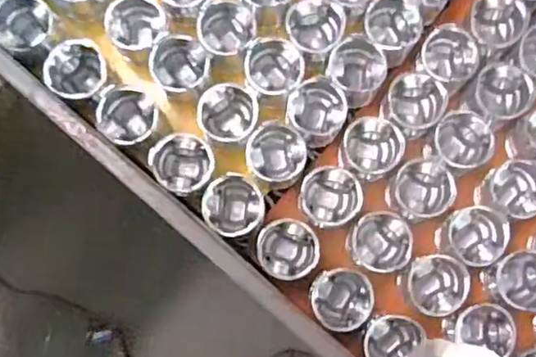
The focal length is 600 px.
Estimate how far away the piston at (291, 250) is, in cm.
91.2
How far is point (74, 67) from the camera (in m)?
0.89
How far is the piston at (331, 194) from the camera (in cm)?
92.2
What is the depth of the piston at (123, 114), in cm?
91.9
